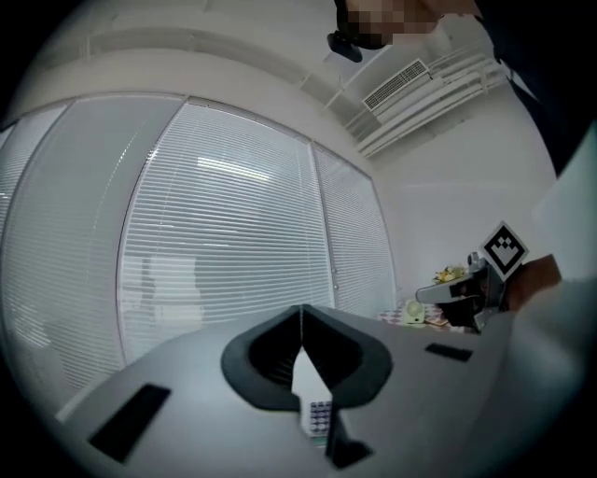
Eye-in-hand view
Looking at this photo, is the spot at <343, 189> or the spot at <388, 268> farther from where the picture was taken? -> The spot at <388, 268>
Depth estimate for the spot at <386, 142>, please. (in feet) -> 4.7 ft
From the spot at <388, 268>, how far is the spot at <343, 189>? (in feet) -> 3.2 ft
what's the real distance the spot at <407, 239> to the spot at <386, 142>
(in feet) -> 4.2 ft
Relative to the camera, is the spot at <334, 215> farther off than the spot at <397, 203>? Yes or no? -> No
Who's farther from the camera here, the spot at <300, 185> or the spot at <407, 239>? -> The spot at <407, 239>
